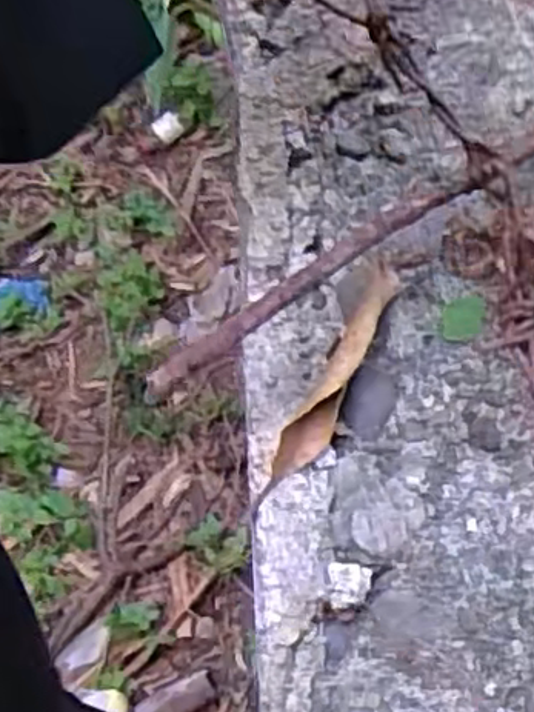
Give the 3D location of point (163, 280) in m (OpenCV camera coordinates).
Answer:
(-0.174, -0.126, 1.735)

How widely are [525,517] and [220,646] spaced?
1.208 metres

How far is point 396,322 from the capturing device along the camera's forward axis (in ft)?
1.089

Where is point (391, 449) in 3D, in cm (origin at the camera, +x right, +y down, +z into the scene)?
(4.1, 3.1, 31.1)

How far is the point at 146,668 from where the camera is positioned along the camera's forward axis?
1.395m

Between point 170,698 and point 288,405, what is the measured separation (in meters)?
1.169

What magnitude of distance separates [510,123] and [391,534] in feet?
0.563

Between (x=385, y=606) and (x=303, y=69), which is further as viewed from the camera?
(x=303, y=69)

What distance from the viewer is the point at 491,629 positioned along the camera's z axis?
11.12 inches

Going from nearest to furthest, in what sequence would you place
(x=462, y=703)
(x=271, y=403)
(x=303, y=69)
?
1. (x=462, y=703)
2. (x=271, y=403)
3. (x=303, y=69)

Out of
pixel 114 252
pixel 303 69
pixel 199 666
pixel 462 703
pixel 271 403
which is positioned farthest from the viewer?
pixel 114 252

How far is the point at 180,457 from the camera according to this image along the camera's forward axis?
1576 mm

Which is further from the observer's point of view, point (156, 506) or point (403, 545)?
point (156, 506)

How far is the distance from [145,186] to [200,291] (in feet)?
0.787

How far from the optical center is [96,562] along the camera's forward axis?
1481 mm

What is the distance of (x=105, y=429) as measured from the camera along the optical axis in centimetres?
159.7

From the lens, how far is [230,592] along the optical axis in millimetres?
1464

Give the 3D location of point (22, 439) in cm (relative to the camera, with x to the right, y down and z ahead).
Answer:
(-37.7, 13.4, 156.5)

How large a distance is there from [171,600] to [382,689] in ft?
3.973

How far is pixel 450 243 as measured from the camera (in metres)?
0.340

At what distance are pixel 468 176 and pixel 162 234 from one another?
4.851 ft

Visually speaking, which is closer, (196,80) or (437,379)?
(437,379)

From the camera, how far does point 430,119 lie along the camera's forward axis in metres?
0.370
